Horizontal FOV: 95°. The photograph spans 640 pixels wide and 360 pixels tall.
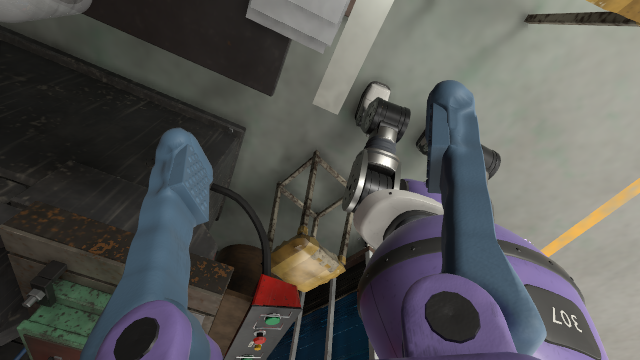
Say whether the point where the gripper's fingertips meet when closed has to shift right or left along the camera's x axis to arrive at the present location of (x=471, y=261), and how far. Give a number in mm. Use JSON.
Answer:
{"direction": "right", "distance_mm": 37}

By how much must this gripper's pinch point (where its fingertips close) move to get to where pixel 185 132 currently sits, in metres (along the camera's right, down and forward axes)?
(-0.054, 0.001, -0.007)

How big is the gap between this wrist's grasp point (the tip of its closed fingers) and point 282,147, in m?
1.35

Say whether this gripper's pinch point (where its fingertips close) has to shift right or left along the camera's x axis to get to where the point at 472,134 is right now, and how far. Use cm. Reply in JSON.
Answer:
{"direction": "right", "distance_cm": 5.5}

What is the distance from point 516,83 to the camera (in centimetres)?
118.7

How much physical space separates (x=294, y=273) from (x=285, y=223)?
0.65 m

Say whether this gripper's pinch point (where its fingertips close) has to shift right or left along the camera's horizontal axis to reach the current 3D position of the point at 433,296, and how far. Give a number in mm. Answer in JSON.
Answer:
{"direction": "right", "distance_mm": 26}

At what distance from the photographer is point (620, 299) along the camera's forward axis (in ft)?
6.12

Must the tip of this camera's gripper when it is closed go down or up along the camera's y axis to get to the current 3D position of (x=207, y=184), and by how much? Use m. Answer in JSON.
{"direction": "down", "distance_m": 0.024}

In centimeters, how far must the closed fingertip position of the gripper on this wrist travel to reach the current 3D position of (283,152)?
136.8

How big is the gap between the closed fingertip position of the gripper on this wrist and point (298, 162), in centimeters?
138.2

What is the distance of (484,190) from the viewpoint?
3.06 inches

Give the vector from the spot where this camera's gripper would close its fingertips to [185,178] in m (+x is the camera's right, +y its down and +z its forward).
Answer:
(-0.045, 0.021, -0.026)

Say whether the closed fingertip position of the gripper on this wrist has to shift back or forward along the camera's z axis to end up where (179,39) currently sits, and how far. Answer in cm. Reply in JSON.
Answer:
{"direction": "forward", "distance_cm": 25.8}

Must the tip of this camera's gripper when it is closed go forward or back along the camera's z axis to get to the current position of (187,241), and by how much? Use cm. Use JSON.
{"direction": "back", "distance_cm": 3.0}

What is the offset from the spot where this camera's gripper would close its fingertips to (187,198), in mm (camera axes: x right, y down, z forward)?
(-45, 29, -26)

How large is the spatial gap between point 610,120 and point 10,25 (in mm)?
2585

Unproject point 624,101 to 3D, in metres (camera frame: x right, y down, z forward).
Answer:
(1.235, -0.318, 1.186)

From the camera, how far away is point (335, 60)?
0.48m

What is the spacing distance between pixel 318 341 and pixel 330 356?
0.16m
